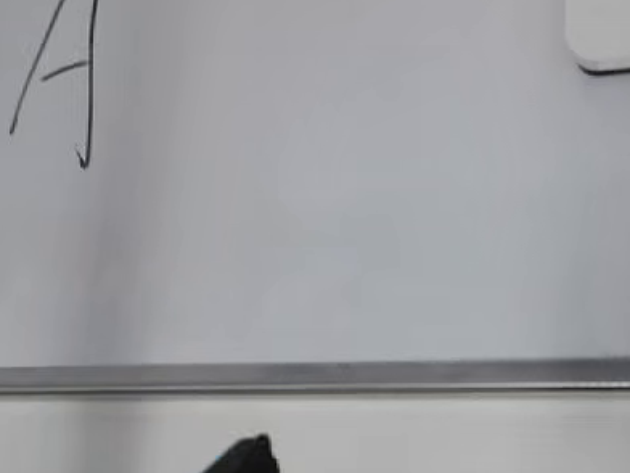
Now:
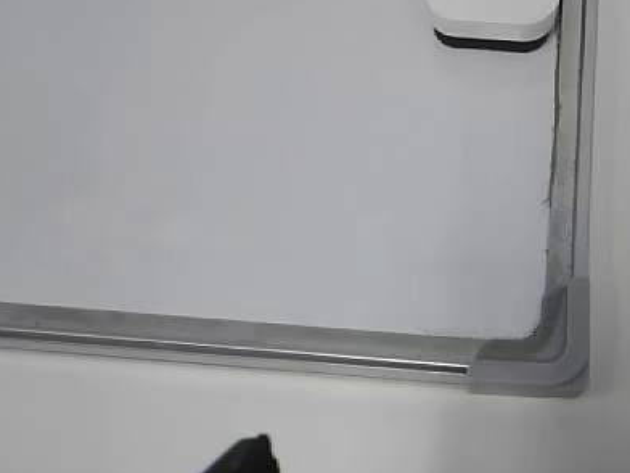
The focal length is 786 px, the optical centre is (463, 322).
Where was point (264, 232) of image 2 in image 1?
[456, 278]
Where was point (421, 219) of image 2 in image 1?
[590, 249]
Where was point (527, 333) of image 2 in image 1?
out of view
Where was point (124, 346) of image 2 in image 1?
[361, 390]
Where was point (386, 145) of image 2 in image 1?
[549, 183]
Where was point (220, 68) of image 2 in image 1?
[396, 131]
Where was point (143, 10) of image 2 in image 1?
[323, 86]
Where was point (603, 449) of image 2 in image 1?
out of view
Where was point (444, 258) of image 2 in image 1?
[615, 284]
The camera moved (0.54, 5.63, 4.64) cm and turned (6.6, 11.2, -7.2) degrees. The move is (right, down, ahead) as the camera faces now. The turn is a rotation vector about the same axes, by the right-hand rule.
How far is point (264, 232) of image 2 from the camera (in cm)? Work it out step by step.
Same point in image 1: (456, 278)
Lens distortion: small
With the camera's turn undone = (456, 278) rotated by (-6.6, -11.2, 7.2) degrees = (300, 358)
Parallax in y = 358 - 232 = 126 px
Pixels from centre = 358 - 322 = 36 px
Depth = (focal length * move down - pixels from centre * move ahead) / parallax = (786 * 5.63 - 36 * 4.64) / 126 = (4425.18 - 167.04) / 126 = 4258.14 / 126 = 33.8 cm
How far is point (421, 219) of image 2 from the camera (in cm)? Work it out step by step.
Same point in image 1: (590, 249)
Lens distortion: small
With the camera's turn undone = (590, 249) rotated by (-6.6, -11.2, 7.2) degrees = (438, 347)
Parallax in y = 347 - 219 = 128 px
Pixels from centre = 347 - 322 = 25 px
Depth = (focal length * move down - pixels from centre * move ahead) / parallax = (786 * 5.63 - 25 * 4.64) / 128 = (4425.18 - 116) / 128 = 4309.18 / 128 = 33.7 cm
